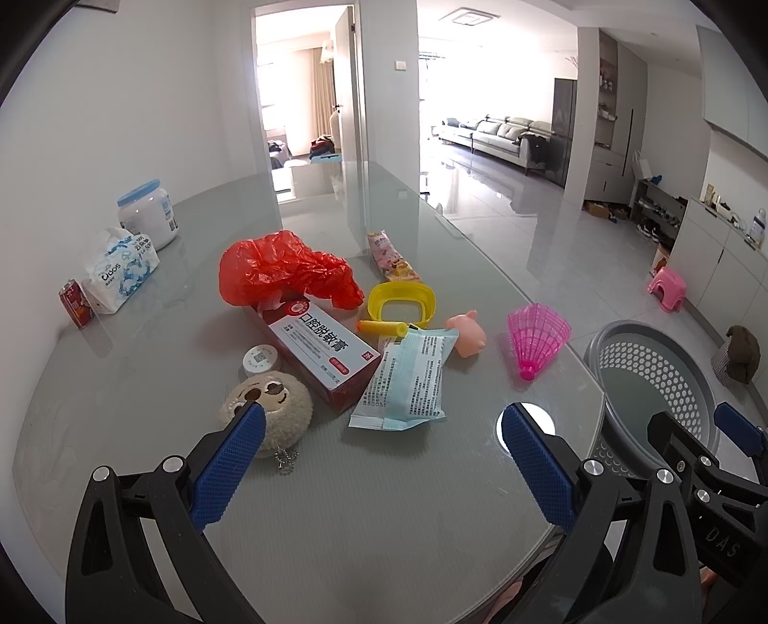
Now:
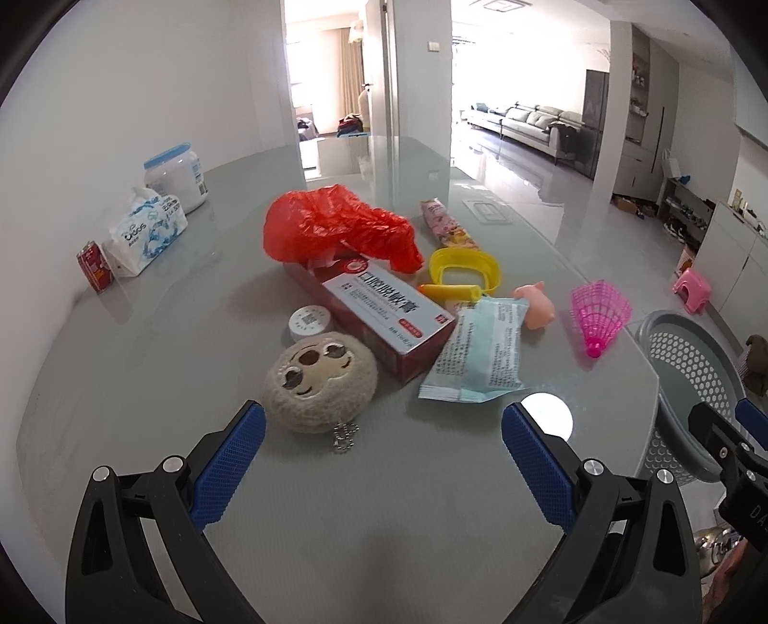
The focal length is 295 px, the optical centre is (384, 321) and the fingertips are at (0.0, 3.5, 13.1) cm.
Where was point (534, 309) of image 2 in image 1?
[463, 339]
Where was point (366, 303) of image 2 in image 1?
[303, 343]
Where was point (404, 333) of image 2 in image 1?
[333, 370]
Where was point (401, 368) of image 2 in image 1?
[332, 401]
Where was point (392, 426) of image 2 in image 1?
[328, 450]
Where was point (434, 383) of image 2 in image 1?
[362, 413]
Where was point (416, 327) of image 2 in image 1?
[344, 364]
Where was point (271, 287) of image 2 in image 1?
[233, 324]
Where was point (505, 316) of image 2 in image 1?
[429, 349]
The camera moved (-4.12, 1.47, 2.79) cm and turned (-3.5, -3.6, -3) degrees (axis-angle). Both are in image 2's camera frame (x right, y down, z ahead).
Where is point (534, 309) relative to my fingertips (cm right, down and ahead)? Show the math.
Same point in image 1: (463, 339)
Lens distortion: too large to triangulate
Depth ≈ 23.5 cm
Right of the camera ≈ 13.1 cm
Down from the camera ≈ -1.0 cm
From the fingertips = (right, down, depth) − fingertips = (13.1, -1.0, 23.5) − (0.0, 3.5, 13.1) = (13.1, -4.5, 10.4) cm
Between the fingers? no
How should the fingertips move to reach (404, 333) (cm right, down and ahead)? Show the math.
Same point in image 1: (333, 370)
Lens distortion: small
Without the rotation = (333, 370) rotated by (3.5, 3.6, 3) degrees = (350, 349)
Shift in x = 350 − 404 = -54 px
Pixels from centre = 350 − 384 = -34 px
Depth = (focal length × move right − pixels from centre × move ahead) ÷ shift = (295 × (-4.12) − (-34) × 2.79) ÷ (-54) = (-1215.4 − (-94.86)) ÷ (-54) = -1120.54 ÷ (-54) = 20.8 cm
Right of the camera = (x − centre x) × depth ÷ focal length = (404 − 384) × 20.8 ÷ 295 = 1.4 cm
Down from the camera = (y − centre y) × depth ÷ focal length = (333 − 321) × 20.8 ÷ 295 = 0.8 cm
From the fingertips = (right, down, depth) − fingertips = (1.4, 0.8, 20.8) − (0.0, 3.5, 13.1) = (1.4, -2.7, 7.7) cm
Between the fingers? no
